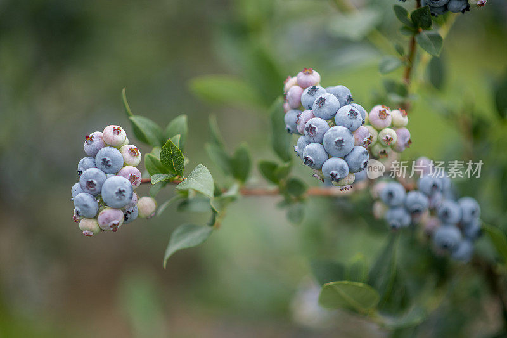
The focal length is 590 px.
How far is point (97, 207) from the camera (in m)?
0.253
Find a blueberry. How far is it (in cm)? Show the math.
Location: (117, 192)
Edge pixels: (112, 207), (121, 176)
Size in the image = sqrt((121 - 112)**2 + (207 - 176)**2) = 32 px
Real size ~ 1.4 cm
Distance from the camera = focal length * real size / size in the image = 590 * 1.4 / 32 = 25.8 cm
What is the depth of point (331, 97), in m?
0.253
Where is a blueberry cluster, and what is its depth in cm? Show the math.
Location: (327, 127)
Edge pixels: (299, 73), (352, 182)
Size in the image = sqrt((352 - 299)**2 + (182 - 73)**2) = 121 px
Real size ~ 5.2 cm
Distance from the camera = focal length * real size / size in the image = 590 * 5.2 / 121 = 25.4 cm
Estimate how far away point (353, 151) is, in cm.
25.0
